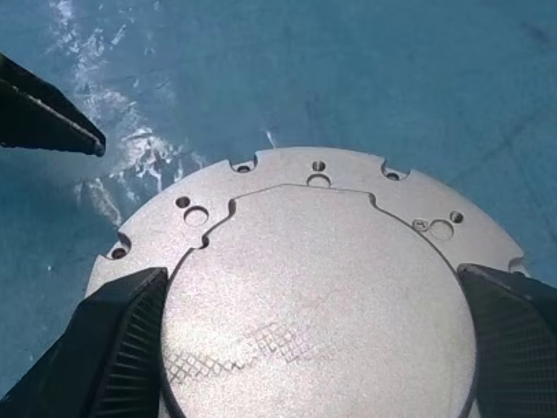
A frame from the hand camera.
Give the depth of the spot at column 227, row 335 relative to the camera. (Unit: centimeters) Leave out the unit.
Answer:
9.5
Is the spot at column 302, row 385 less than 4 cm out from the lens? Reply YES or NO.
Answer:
NO.
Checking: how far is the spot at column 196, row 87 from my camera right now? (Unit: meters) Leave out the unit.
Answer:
0.187
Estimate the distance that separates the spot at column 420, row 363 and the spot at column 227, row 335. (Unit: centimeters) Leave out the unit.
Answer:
3.4
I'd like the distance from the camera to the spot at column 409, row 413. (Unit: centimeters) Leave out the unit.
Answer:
8.8
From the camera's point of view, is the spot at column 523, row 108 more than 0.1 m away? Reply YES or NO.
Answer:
YES.
